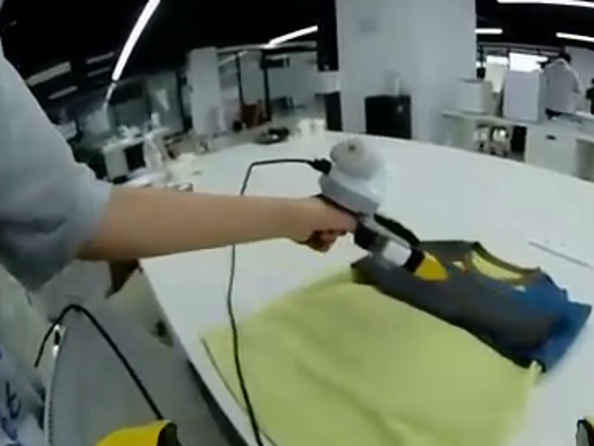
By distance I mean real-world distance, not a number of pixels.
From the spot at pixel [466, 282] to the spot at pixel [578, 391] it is 23 cm.
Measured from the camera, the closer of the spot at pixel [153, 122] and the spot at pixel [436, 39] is the spot at pixel [436, 39].
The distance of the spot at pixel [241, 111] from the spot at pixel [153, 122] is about 162 cm.
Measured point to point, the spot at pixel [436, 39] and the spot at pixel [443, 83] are 43 cm apart.
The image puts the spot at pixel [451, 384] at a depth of 29 cm.
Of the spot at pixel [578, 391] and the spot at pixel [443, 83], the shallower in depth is the spot at pixel [578, 391].
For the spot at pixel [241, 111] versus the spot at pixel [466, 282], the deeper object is the spot at pixel [241, 111].
